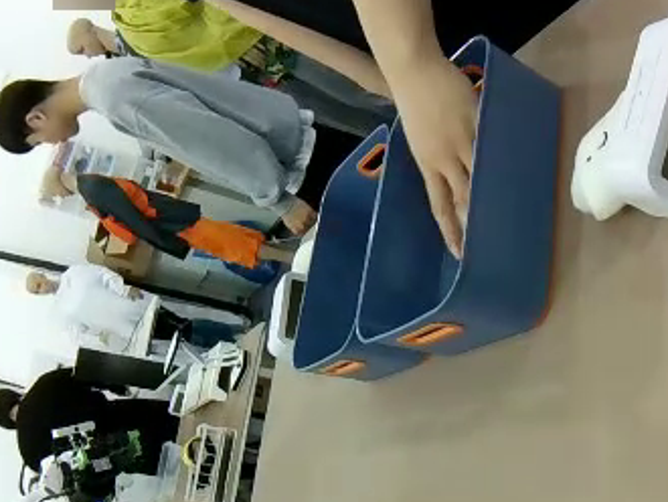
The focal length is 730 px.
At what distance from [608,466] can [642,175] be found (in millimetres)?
203

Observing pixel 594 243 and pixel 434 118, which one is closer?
pixel 594 243

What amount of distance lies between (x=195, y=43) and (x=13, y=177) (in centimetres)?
357.7

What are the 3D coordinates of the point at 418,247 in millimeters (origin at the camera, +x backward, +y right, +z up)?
(-786, 90, 4)

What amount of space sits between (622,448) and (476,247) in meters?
0.19

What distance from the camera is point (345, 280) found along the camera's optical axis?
96.0 cm

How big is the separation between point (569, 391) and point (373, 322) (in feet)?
0.81

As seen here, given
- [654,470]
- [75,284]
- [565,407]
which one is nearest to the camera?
[654,470]

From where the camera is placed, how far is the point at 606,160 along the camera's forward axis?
46.4cm

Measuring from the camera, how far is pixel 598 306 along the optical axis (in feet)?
1.77

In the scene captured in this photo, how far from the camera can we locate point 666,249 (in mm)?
485

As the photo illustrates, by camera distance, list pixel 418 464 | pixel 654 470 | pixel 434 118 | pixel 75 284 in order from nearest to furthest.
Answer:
pixel 654 470, pixel 434 118, pixel 418 464, pixel 75 284

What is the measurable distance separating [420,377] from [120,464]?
2.149ft

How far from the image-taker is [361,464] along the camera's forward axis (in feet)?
2.81

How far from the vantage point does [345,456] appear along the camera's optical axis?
90.7cm

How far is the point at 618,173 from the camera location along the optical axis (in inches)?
17.81

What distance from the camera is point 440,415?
71.5 cm

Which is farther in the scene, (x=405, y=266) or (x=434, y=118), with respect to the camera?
(x=405, y=266)

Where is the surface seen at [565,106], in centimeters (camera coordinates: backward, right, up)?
(-67.3, 21.9, 14.3)

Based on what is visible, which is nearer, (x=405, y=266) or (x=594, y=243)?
(x=594, y=243)

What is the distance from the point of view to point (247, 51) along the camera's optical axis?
230.7 cm

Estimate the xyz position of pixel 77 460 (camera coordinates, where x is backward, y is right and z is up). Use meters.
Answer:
(-1.142, -0.435, -0.337)

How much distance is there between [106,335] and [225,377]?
2.88 m
